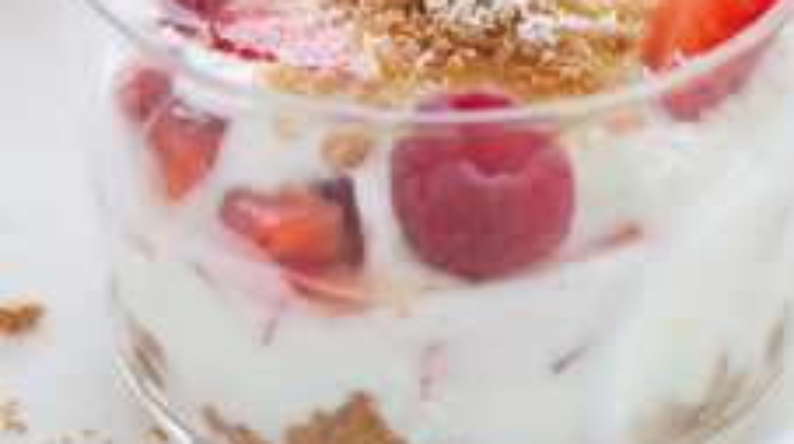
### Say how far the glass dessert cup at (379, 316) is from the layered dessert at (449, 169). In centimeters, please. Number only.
2.1

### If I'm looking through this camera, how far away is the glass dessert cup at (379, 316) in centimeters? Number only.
40.0

